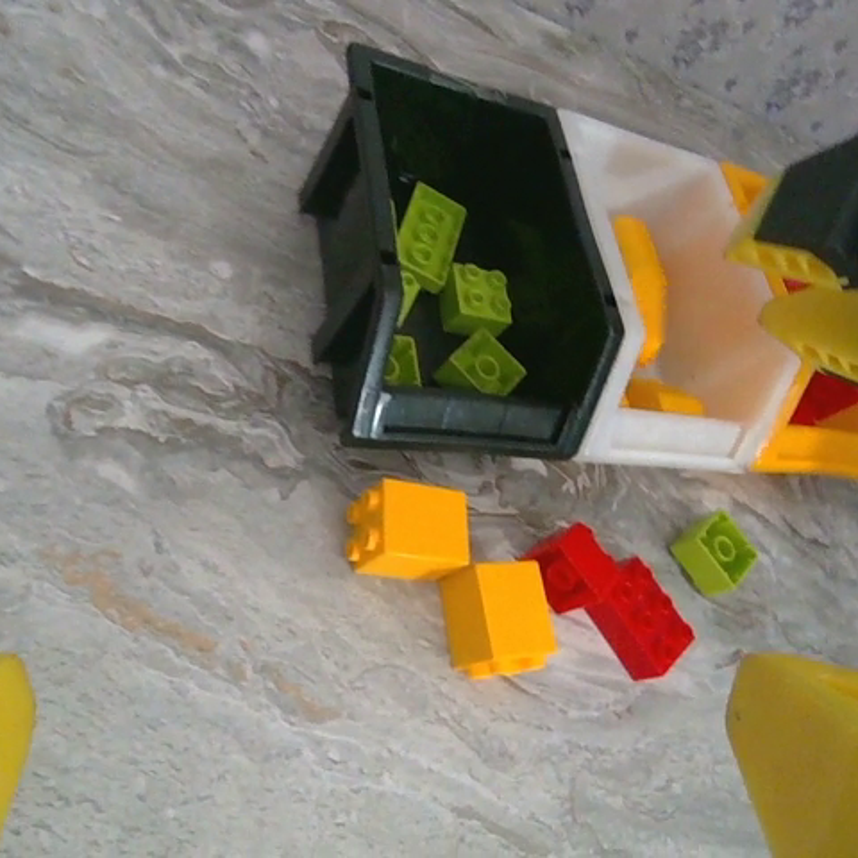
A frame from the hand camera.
> Suppose the gripper grabbed at its current spot and missed the green brick near (712, 553); from the camera's view, was the green brick near (712, 553) to the left or right of the miss?
right
> A crop window starts centred on the image; to move it farther from the green brick near (712, 553), should it slide left or right?
left
